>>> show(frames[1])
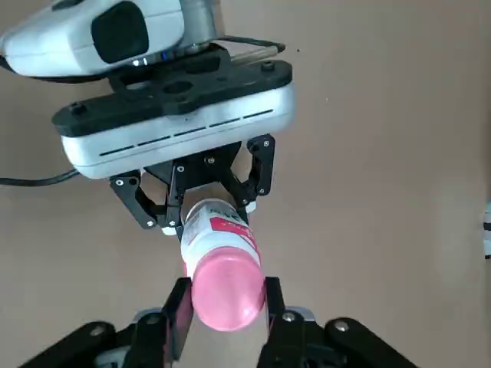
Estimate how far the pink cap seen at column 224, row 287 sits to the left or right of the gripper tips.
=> left: 0.002 meters
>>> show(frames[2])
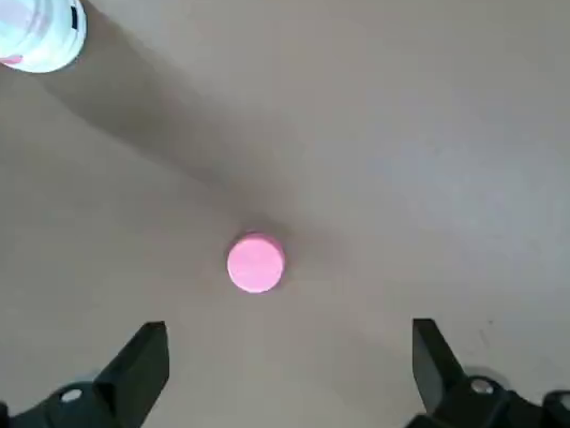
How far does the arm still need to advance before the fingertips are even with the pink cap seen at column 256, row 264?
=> 0.132 meters
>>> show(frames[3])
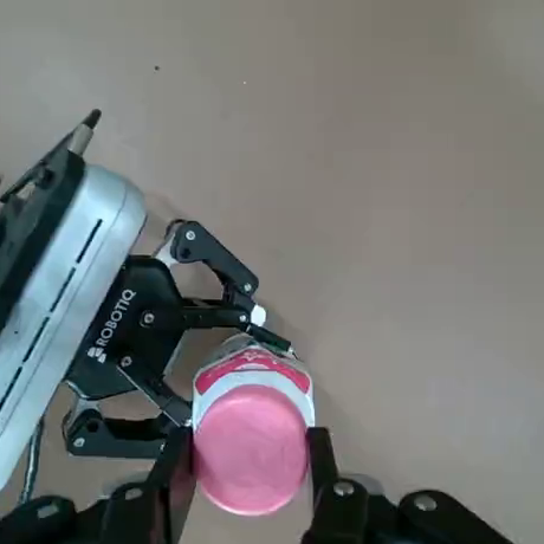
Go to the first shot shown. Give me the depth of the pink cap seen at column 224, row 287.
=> 0.144 meters
